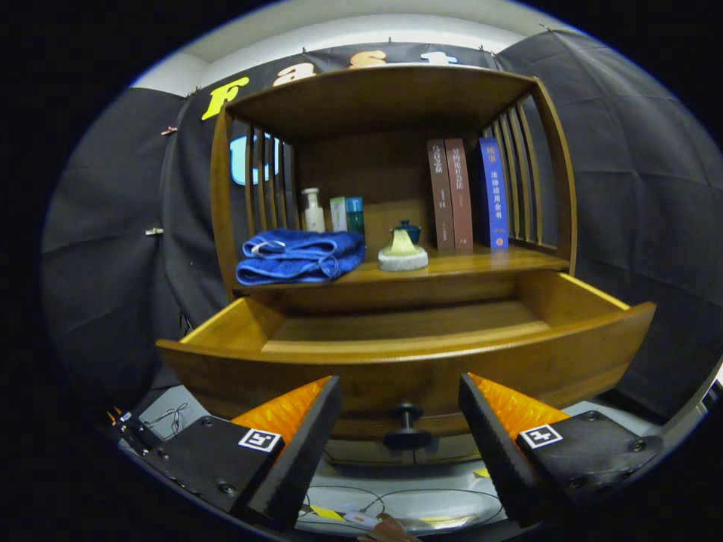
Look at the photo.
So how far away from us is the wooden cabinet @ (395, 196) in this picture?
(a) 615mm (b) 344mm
a
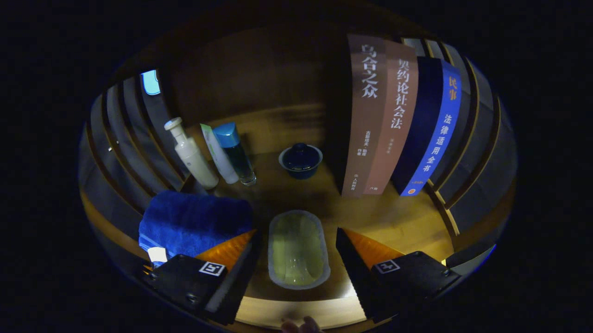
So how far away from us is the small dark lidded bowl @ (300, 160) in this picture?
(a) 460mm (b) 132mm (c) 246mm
c
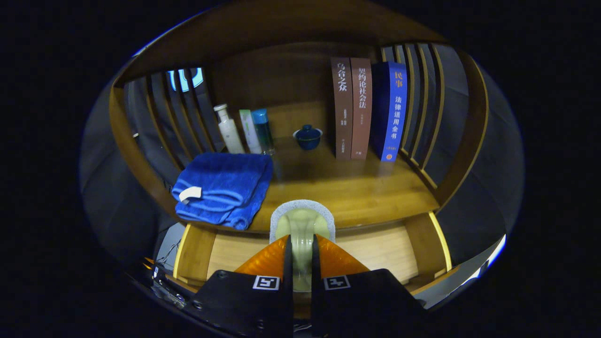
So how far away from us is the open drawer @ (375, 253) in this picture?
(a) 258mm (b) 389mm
a
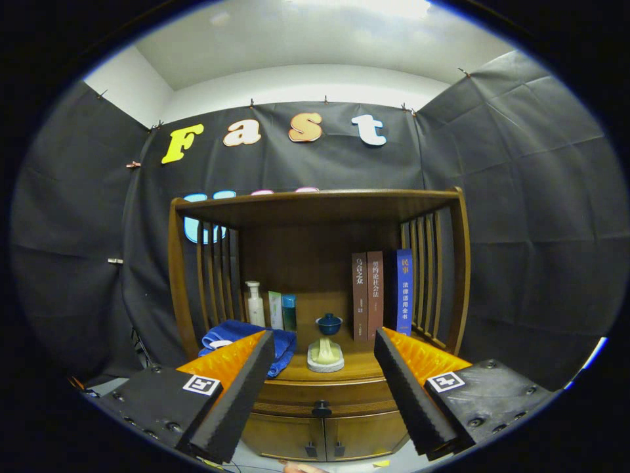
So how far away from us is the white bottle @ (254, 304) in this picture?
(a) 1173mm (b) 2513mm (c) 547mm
c
